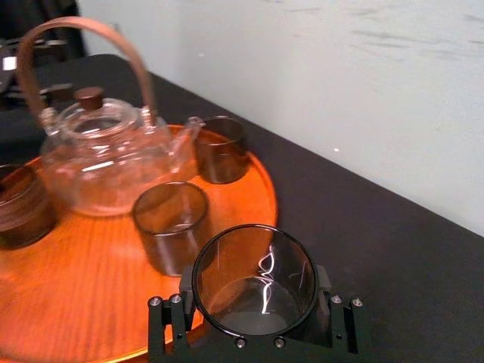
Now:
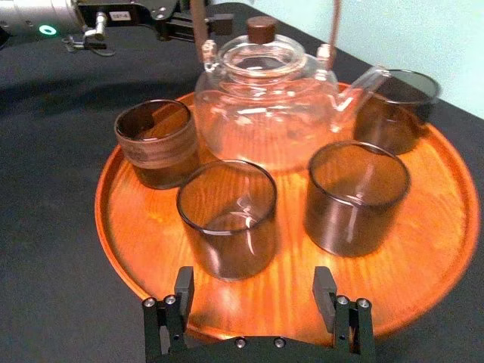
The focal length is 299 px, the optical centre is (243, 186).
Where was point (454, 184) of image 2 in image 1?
[268, 199]
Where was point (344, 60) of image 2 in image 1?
[200, 104]
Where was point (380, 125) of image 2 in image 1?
[213, 161]
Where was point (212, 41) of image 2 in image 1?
[50, 109]
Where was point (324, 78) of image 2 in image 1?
[154, 132]
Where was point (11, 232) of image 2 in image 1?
out of view
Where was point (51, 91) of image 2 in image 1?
out of view
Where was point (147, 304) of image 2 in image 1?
on the gripper
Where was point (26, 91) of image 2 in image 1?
out of view
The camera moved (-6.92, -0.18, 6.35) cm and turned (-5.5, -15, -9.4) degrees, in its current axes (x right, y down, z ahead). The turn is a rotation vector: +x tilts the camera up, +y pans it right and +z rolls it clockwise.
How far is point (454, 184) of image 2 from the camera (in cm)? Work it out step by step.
Same point in image 1: (268, 199)
Lens distortion: small
Corrected for the turn = (268, 199) rotated by (5.5, 15, 9.4) degrees = (350, 181)
Disparity in x = 350 − 454 = -104 px
Pixels from centre = 350 − 243 = 107 px
Depth = (focal length × move right − pixels from centre × move ahead) ÷ disparity = (299 × (-6.92) − 107 × 6.35) ÷ (-104) = (-2069.08 − 679.45) ÷ (-104) = -2748.53 ÷ (-104) = 26.4 cm
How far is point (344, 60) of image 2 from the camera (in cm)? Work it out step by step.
Same point in image 1: (200, 104)
Lens distortion: small
Corrected for the turn = (200, 104) rotated by (5.5, 15, 9.4) degrees = (295, 72)
Disparity in x = 295 − 344 = -49 px
Pixels from centre = 295 − 243 = 52 px
Depth = (focal length × move right − pixels from centre × move ahead) ÷ disparity = (299 × (-6.92) − 52 × 6.35) ÷ (-49) = (-2069.08 − 330.2) ÷ (-49) = -2399.28 ÷ (-49) = 49.0 cm
